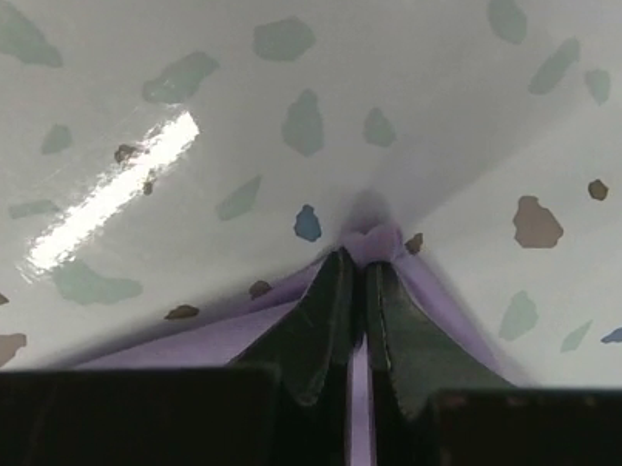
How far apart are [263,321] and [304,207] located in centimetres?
3.8

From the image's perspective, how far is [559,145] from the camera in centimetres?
13.9

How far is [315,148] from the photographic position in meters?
0.14

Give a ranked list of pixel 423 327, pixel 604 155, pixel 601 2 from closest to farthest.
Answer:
pixel 423 327 < pixel 601 2 < pixel 604 155

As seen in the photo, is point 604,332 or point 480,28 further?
point 604,332

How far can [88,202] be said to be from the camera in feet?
0.46

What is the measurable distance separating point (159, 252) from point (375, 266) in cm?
5.4

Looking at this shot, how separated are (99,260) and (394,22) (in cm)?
8.9

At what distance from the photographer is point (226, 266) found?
155 millimetres

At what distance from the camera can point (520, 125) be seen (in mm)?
135

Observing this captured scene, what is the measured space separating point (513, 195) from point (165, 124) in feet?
0.27

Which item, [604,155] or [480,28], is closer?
[480,28]

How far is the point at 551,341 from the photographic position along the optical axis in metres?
0.19

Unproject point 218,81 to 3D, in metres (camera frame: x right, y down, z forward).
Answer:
(-0.019, -0.031, 0.123)

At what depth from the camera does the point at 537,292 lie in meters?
0.17

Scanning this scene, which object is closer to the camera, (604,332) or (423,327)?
(423,327)

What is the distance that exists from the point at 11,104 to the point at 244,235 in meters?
0.06

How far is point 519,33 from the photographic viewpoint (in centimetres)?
12.0

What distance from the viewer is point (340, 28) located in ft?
0.38

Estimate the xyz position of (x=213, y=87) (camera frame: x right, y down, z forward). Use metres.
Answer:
(-0.020, -0.030, 0.124)

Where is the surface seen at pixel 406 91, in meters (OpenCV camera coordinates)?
(0.020, -0.030, 0.127)

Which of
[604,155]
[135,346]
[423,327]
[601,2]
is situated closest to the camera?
[423,327]
